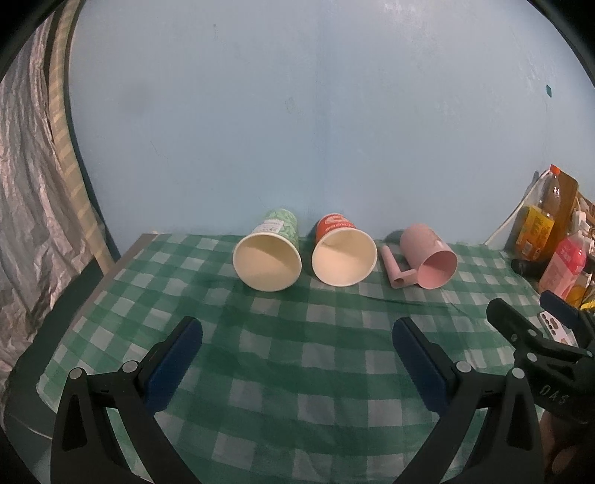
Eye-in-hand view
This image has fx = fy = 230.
Relative to the camera, point (231, 87) sits at a depth of 27.9 cm.
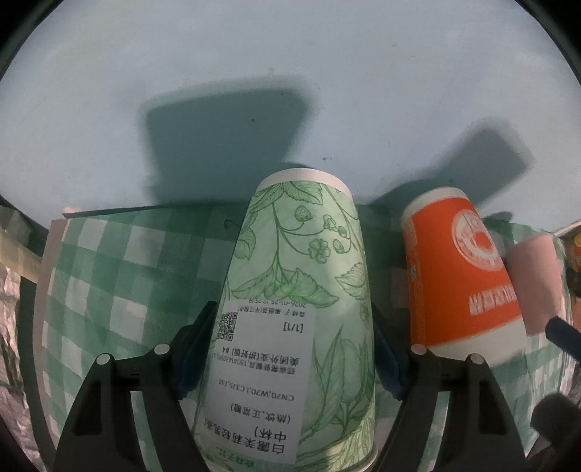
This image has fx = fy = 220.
Relative to the camera, point (174, 257) sits at a depth of 14.9 cm.
